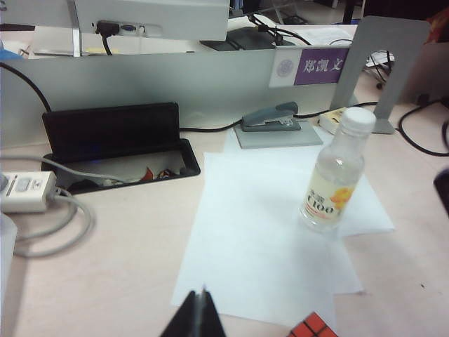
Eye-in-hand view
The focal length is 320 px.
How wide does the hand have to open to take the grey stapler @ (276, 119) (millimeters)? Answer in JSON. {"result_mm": 50}
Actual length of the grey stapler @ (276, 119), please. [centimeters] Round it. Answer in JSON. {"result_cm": 11}
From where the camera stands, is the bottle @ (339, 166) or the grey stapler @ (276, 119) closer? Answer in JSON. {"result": "bottle"}
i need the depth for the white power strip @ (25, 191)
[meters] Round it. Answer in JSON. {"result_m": 0.46}
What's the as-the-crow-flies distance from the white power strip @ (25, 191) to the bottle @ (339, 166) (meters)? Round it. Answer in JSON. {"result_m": 0.45}
